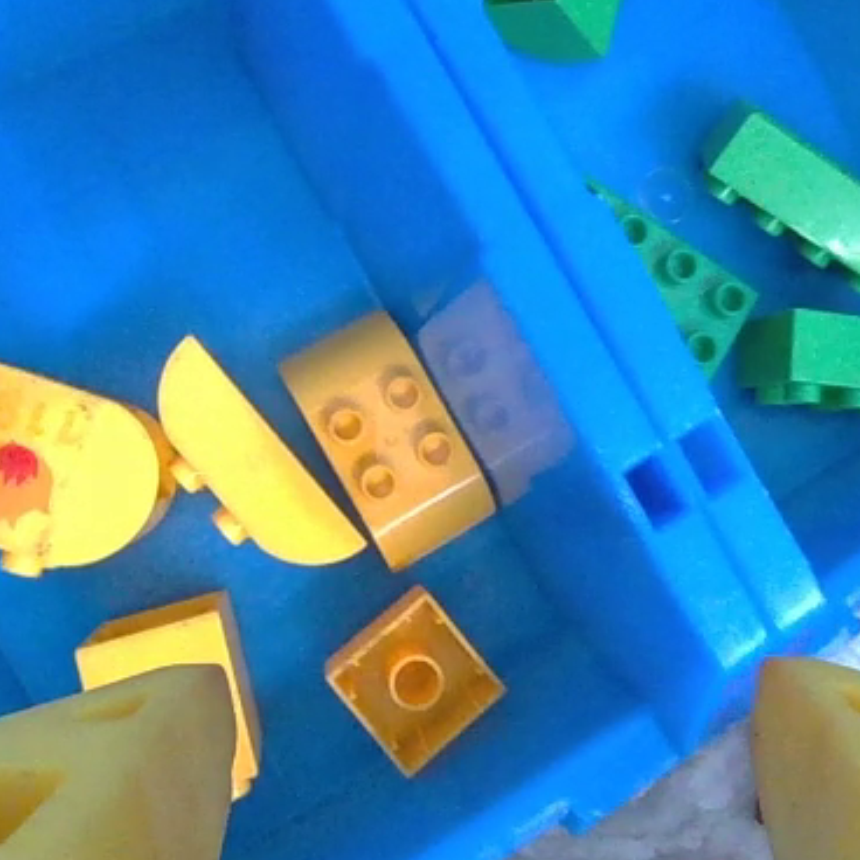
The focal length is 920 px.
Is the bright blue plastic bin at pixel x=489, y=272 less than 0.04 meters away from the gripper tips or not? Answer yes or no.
No
